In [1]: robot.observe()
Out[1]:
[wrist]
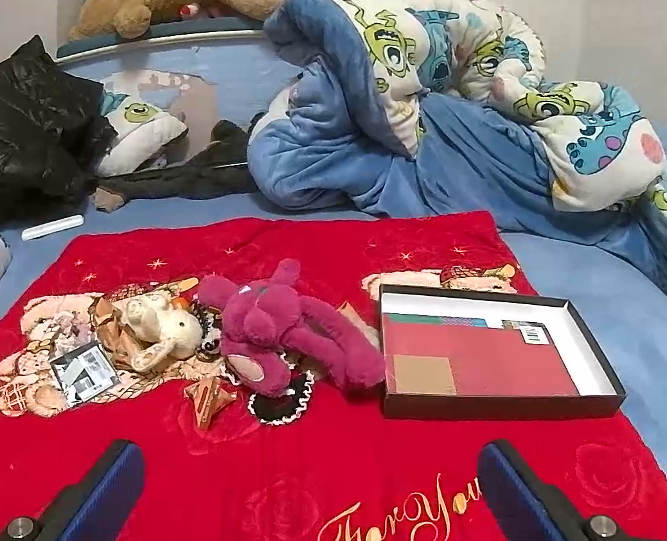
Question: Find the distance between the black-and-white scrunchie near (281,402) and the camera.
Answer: 38.2 centimetres

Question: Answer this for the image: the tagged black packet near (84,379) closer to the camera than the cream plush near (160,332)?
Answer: Yes

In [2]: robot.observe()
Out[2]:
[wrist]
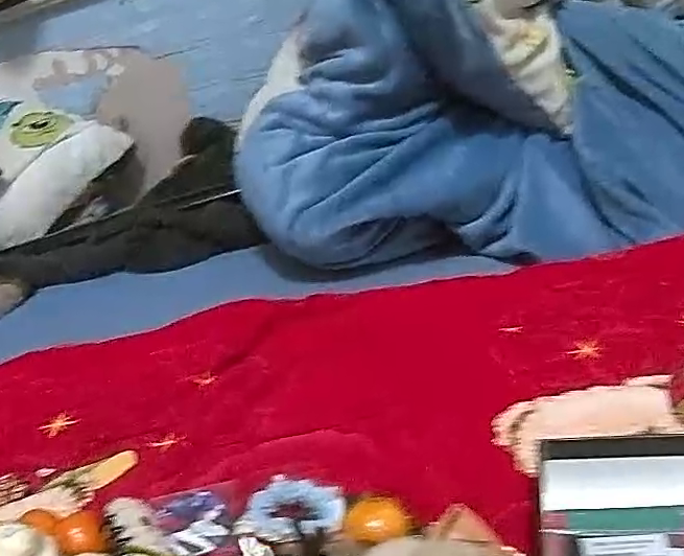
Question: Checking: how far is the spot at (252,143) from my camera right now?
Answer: 76.2 centimetres

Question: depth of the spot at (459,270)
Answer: 70.6 centimetres

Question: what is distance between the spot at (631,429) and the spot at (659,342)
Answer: 12.2 centimetres

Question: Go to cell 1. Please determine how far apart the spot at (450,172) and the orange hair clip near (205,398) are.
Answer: 75.4 centimetres

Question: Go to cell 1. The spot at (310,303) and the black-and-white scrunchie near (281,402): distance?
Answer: 11.5 centimetres

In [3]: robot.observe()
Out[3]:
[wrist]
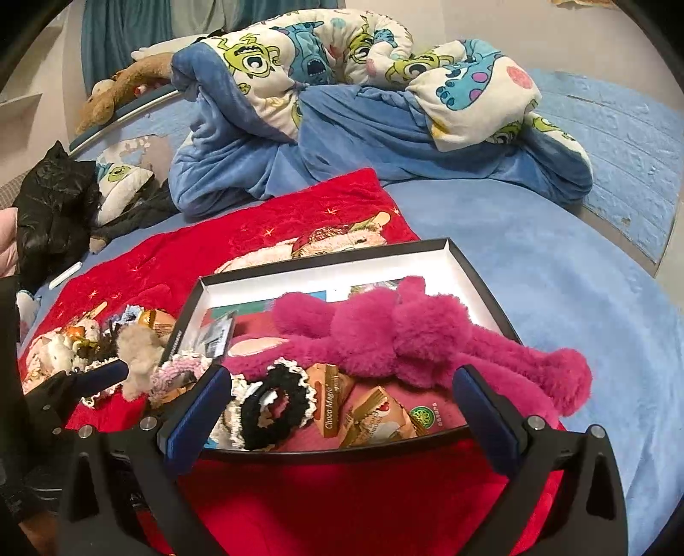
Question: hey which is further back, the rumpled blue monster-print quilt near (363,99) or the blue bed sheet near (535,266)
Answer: The rumpled blue monster-print quilt

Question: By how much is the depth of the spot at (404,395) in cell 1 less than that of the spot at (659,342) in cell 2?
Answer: 10.7 centimetres

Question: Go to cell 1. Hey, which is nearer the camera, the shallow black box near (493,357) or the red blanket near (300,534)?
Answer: The red blanket

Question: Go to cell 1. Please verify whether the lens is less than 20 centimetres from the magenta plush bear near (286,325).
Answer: No

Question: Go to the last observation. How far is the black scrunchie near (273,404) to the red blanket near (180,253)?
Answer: 41.4 centimetres

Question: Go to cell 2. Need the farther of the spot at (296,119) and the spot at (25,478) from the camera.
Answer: The spot at (296,119)

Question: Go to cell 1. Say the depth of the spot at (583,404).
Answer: 36.8 centimetres

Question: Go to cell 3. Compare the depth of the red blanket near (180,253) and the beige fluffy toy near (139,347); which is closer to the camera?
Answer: The beige fluffy toy

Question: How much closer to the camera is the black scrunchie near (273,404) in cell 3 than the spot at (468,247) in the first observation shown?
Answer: 57.8 centimetres

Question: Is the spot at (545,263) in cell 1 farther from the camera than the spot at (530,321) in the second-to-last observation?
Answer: Yes

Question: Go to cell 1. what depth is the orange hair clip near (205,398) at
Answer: 36.6 centimetres

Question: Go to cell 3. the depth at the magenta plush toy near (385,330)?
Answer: 14.9 centimetres

